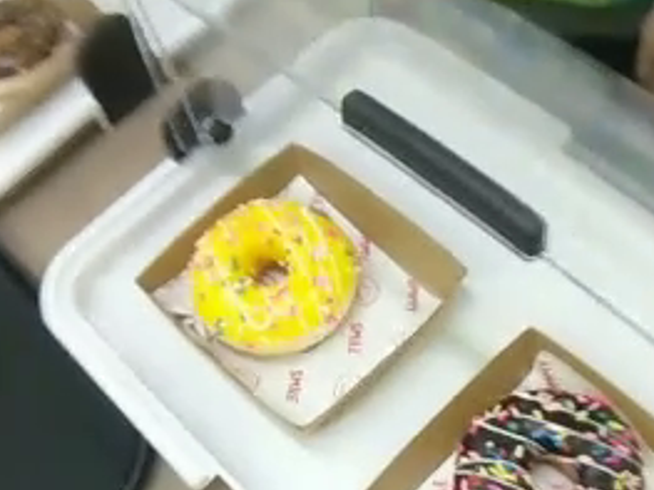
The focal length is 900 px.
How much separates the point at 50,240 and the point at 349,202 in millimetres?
200

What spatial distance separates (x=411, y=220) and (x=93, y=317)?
0.20m

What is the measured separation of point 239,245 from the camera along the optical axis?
1.620 ft

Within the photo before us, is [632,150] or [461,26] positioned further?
[461,26]

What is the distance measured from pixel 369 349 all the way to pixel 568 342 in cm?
10.9

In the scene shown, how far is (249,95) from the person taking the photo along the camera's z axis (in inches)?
22.54

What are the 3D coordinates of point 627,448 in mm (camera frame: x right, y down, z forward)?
(143, 94, 401)

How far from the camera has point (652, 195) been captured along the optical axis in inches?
12.93

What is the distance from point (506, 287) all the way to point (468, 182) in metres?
0.20

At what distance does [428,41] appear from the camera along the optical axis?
390 mm

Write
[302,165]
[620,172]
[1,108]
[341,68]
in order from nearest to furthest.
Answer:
[620,172] < [341,68] < [302,165] < [1,108]

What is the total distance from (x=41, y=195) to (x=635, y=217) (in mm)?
409

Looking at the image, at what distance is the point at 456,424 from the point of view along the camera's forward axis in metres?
0.44

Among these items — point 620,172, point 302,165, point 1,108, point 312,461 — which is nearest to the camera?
point 620,172

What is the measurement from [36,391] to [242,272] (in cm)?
14.9

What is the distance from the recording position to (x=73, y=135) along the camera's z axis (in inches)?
23.32

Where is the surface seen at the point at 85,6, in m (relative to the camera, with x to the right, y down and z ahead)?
(-0.177, -0.180, 0.636)

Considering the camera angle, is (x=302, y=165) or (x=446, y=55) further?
(x=302, y=165)

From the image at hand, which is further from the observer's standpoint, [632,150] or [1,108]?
[1,108]

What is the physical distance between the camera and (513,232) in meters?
0.30

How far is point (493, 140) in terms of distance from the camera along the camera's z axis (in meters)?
0.35

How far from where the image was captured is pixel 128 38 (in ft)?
1.87

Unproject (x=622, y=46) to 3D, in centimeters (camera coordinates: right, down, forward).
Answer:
(22.4, -15.4, 64.9)
